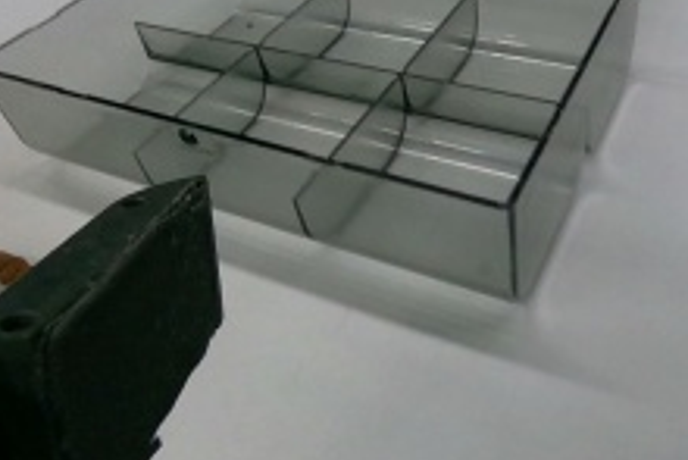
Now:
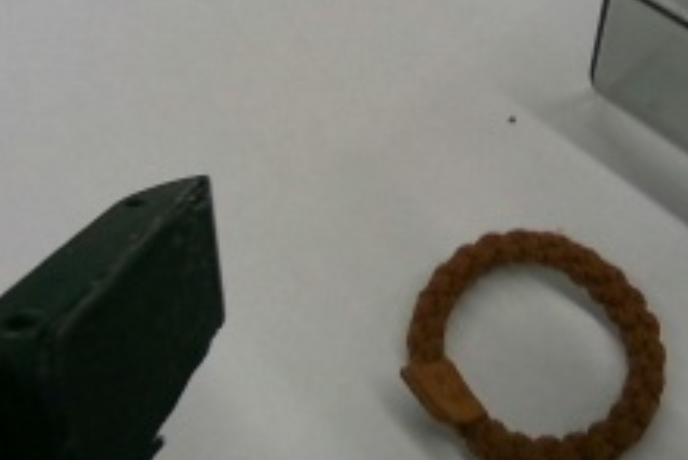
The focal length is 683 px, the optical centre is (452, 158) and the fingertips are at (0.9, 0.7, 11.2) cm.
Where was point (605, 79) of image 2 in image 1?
[51, 148]
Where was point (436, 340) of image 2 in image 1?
out of view
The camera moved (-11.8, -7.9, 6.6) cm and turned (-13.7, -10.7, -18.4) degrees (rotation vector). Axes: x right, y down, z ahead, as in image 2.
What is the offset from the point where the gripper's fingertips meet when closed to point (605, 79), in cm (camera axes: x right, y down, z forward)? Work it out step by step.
Same point in image 1: (51, 148)
Lens distortion: small
Corrected for the turn = (51, 148) rotated by (13.7, 10.7, 18.4) degrees = (238, -113)
Disparity in x = 238 - 605 = -367 px
Pixels from centre = 238 - 452 = -214 px
Depth = (focal length · move right - pixels from centre · move ahead) / disparity = (683 · (-11.8) - (-214) · 6.6) / (-367) = (-8059.4 - (-1412.4)) / (-367) = -6647 / (-367) = 18.1 cm
Right of the camera = (x - centre x) · depth / focal length = (605 - 452) · 18.1 / 683 = 4.1 cm
Down from the camera = (y - centre y) · depth / focal length = (79 - 158) · 18.1 / 683 = -2.1 cm
Offset = (right, down, depth) - fingertips = (4.1, -2.1, 18.1) - (0.9, 0.7, 11.2) = (3.2, -2.8, 6.9) cm
If I closed now, would that point be between the fingertips? no
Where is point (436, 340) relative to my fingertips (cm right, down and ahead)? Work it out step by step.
Same point in image 1: out of view, so can't triangulate
Estimated depth ≈ 14.2 cm
Right of the camera = (x - centre x) · depth / focal length = (436 - 452) · 14.2 / 683 = -0.3 cm
Down from the camera = (y - centre y) · depth / focal length = (340 - 158) · 14.2 / 683 = 3.8 cm
Offset = (right, down, depth) - fingertips = (-0.3, 3.8, 14.2) - (0.9, 0.7, 11.2) = (-1.2, 3.1, 3.0) cm
If I closed now, would that point be between the fingertips? no
